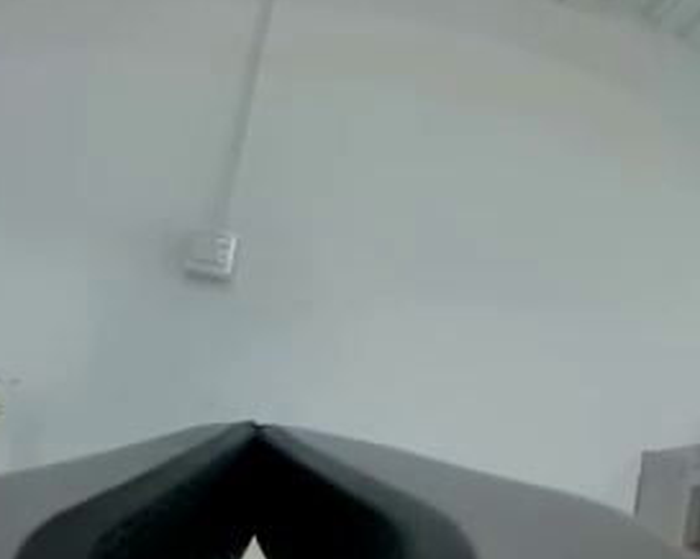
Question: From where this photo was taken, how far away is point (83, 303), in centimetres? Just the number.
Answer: 60.1

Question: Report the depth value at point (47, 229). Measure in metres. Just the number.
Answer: 0.604

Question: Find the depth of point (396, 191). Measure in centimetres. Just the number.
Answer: 80.9

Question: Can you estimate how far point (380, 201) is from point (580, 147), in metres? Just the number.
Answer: 0.633

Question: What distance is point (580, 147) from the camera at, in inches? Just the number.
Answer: 38.9

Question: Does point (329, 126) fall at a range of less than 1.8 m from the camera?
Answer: yes

